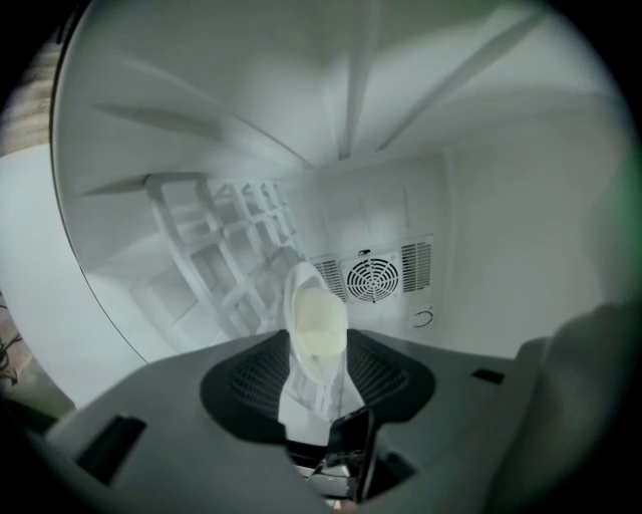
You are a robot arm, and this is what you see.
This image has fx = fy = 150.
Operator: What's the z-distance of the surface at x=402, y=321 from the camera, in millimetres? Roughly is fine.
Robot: About 267 mm
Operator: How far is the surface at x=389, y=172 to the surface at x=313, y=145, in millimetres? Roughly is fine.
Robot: About 128 mm
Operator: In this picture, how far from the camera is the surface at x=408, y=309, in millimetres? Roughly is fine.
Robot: About 252 mm
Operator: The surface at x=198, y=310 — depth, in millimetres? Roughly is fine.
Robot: About 185 mm
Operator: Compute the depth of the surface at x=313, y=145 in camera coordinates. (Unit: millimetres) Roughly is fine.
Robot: About 86 mm
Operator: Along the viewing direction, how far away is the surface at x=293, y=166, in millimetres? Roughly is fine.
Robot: About 126 mm
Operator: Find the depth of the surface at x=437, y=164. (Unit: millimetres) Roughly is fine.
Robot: About 149 mm
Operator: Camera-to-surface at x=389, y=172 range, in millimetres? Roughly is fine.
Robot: About 167 mm
